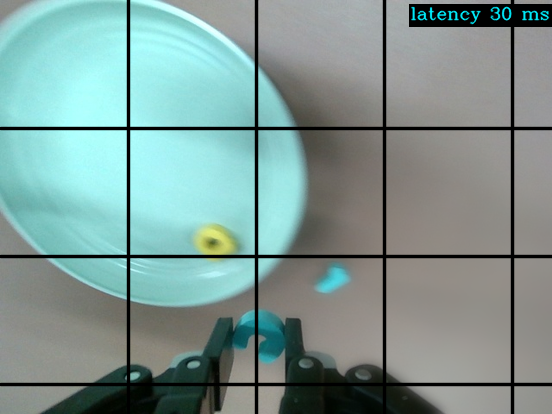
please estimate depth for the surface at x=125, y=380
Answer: 10.5cm
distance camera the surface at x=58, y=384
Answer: 34.5cm
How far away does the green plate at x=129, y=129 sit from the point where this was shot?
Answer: 21.2cm
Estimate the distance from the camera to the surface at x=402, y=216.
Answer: 23.4cm
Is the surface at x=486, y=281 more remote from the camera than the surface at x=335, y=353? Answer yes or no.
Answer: No
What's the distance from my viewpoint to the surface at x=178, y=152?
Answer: 21.8cm
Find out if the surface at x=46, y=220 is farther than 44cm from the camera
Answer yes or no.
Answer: No
